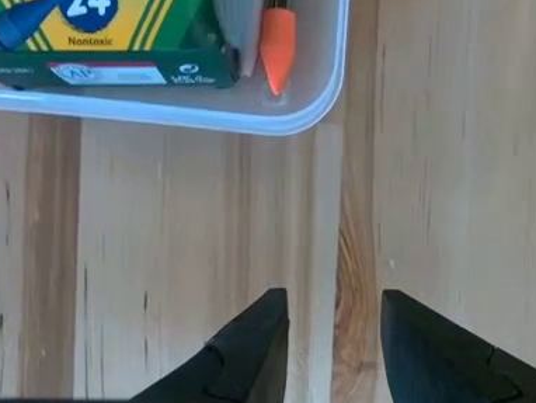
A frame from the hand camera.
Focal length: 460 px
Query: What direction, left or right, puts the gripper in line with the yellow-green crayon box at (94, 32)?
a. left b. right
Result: a
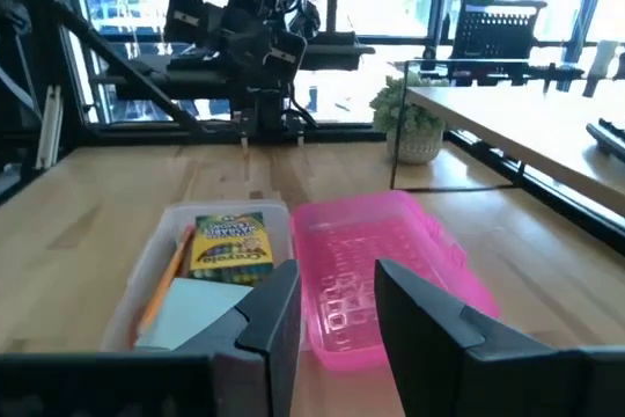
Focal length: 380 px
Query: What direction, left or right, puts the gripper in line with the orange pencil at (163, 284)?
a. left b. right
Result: a
